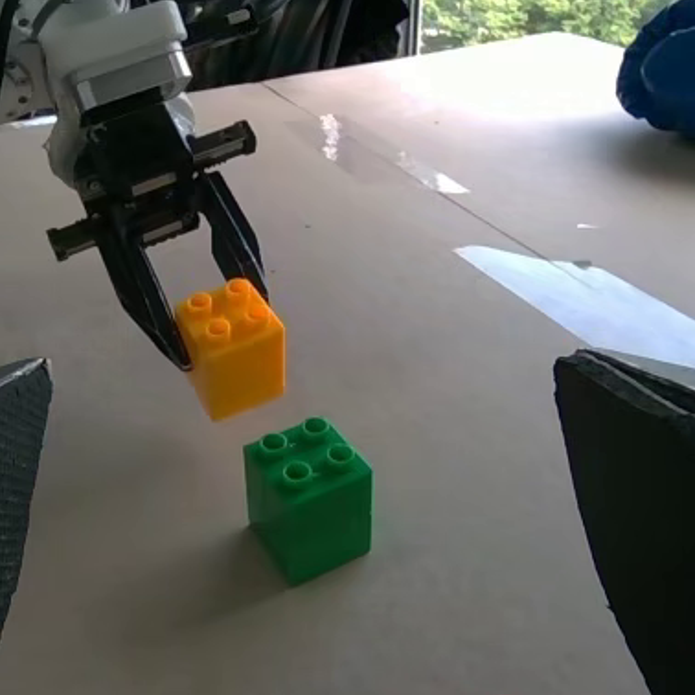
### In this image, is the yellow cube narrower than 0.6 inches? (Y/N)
N

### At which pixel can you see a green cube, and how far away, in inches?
(307, 493), 9 inches

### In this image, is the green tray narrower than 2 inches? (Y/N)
I don't see a green tray.

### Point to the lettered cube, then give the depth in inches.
No lettered cube in view, so I can't say.

